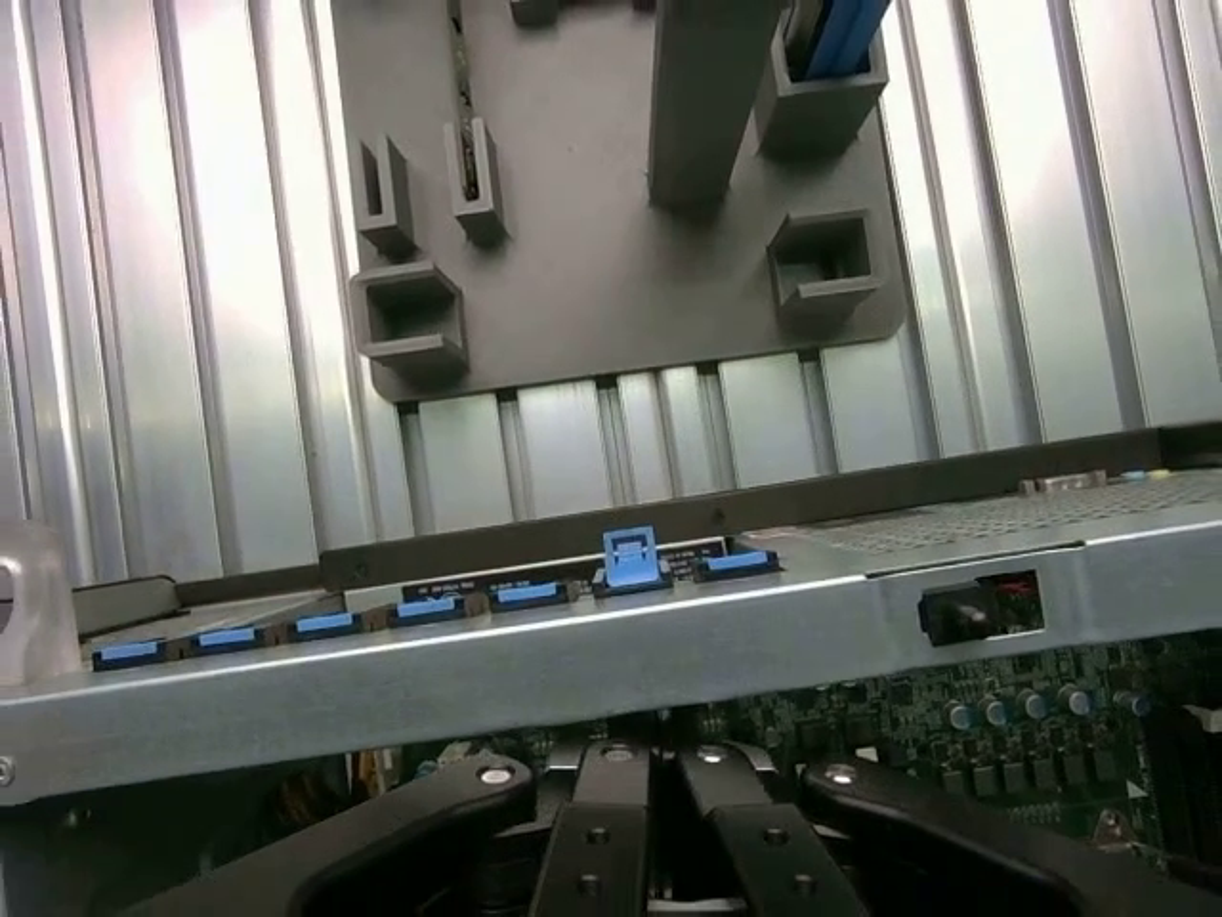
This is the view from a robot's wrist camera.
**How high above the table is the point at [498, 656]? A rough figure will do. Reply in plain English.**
Measured up from the table, the point at [498, 656] is at 17cm.

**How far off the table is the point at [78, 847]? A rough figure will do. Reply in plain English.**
Relative to the table, the height of the point at [78, 847] is 14cm.

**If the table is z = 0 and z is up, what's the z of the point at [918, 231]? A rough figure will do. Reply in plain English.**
The point at [918, 231] is 0cm above the table.

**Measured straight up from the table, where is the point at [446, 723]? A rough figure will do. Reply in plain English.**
Measured up from the table, the point at [446, 723] is at 17cm.

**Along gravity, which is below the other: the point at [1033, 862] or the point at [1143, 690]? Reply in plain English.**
The one that's lower is the point at [1143, 690].

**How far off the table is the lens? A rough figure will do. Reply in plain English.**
The camera is 29cm above the table.

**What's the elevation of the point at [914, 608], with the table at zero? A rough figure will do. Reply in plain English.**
Measured up from the table, the point at [914, 608] is at 17cm.

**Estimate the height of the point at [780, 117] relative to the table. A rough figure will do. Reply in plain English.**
The point at [780, 117] is 3cm above the table.

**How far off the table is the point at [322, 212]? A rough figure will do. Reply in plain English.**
Relative to the table, the height of the point at [322, 212] is 0cm.

